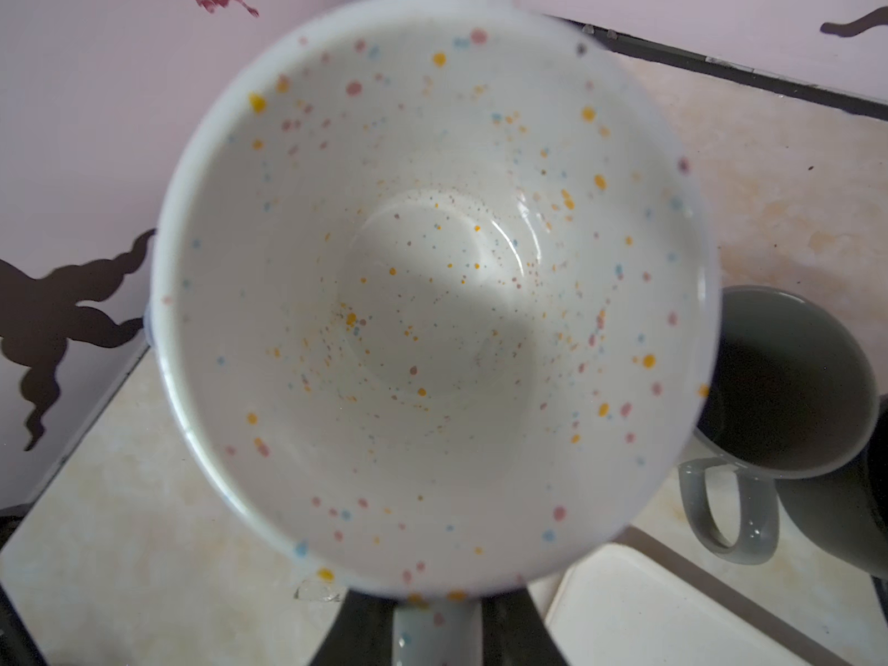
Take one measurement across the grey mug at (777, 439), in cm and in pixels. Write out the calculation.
Physical span ≈ 11.5 cm
Opposite edges: (747, 563), (812, 303)
Span in the image = √((812 - 747)² + (563 - 303)²) = 268 px
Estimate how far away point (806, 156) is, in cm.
30.4
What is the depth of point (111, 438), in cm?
35.4
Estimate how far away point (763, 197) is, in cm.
30.1
